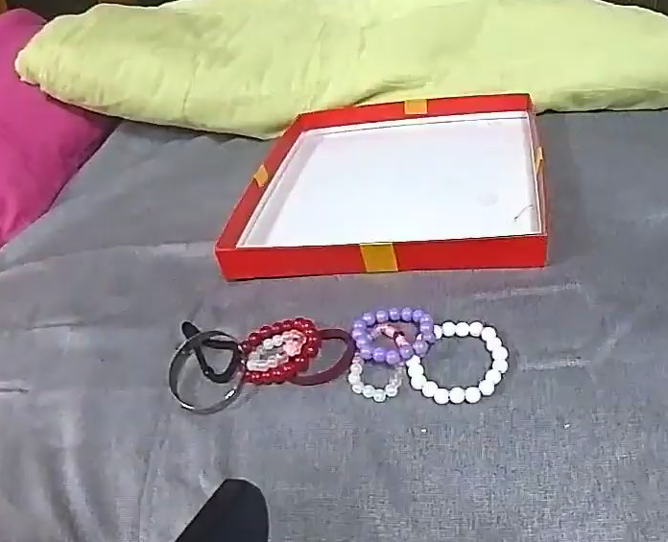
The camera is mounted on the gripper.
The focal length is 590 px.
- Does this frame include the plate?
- Nope.
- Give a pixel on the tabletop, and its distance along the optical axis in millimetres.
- Not in the image.
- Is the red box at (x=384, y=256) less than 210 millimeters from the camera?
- Nope.
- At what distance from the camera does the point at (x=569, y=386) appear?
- Roughly 336 millimeters.
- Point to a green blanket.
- (x=365, y=50)
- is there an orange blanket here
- Nope.
